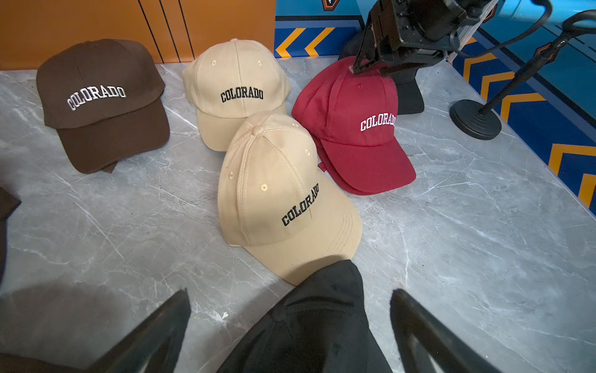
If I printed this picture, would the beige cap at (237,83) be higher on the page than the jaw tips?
Yes.
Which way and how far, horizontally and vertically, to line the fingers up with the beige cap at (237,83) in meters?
Left 0.097 metres, up 0.067 metres.
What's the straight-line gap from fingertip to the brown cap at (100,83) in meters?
0.423 metres.
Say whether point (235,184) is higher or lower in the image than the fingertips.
Higher.
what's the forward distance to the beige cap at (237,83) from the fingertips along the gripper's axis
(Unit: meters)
0.343 metres.
